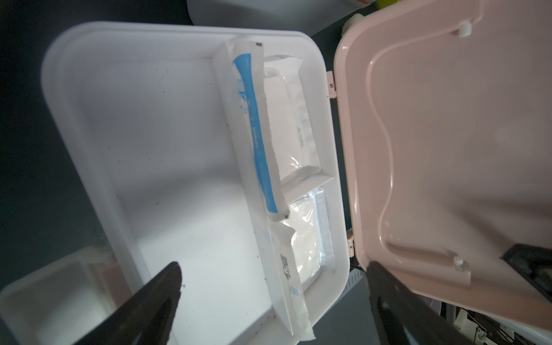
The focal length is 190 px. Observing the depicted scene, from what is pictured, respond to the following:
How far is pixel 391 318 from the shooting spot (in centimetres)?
8.0

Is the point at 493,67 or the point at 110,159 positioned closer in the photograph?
the point at 110,159

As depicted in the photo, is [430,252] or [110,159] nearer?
[110,159]

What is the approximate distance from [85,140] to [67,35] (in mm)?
36

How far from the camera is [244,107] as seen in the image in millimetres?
108

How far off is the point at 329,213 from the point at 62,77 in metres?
0.185

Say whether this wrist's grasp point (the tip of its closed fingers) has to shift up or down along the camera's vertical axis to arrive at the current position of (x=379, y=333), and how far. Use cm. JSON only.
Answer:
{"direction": "down", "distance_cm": 1.8}

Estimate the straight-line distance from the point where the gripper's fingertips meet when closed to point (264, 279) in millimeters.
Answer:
70

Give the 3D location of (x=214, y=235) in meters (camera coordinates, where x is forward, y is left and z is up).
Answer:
(0.129, 0.039, -0.042)

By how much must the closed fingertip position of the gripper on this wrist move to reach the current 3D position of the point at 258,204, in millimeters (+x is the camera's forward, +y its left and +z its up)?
(34, 10, 28)

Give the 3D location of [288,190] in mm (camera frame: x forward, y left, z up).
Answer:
(162, -13, -17)

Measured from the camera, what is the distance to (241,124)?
11.5 centimetres

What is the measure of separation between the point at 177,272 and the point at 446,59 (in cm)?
22.8

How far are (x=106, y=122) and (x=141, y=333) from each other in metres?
0.086

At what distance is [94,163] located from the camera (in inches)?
3.25

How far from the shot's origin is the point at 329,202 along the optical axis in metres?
0.178

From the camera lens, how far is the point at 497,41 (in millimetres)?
130

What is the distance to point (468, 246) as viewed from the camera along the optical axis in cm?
17.5

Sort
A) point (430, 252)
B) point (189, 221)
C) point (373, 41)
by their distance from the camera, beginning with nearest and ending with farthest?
point (189, 221) → point (373, 41) → point (430, 252)

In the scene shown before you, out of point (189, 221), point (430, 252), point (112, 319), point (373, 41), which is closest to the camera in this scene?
point (112, 319)

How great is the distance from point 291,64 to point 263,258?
0.469 feet

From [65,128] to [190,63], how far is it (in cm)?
6.5

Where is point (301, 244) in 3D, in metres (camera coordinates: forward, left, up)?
(0.176, -0.026, -0.065)

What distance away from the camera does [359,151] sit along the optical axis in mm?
201

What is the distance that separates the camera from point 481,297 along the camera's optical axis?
168 mm

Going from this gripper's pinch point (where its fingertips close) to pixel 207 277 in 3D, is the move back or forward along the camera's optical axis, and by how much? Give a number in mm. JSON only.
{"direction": "forward", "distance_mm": 33}
